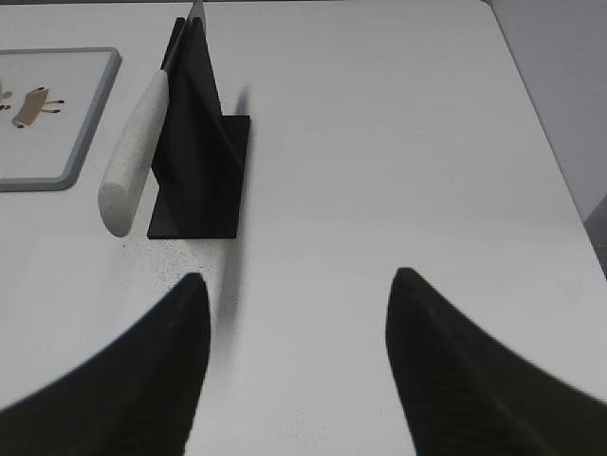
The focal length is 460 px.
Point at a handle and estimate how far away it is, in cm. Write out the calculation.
Position in the image: (135, 152)
Opposite edges: (116, 146), (153, 157)
Span in the image = √((153 - 116)² + (157 - 146)²) = 39 px
Actual span ≈ 2.3 cm
Distance = focal length × actual span / span in the image = 460 × 2.3 / 39 = 27.1 cm
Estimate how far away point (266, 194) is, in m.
0.441
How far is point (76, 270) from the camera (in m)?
0.398
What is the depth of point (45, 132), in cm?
49.2
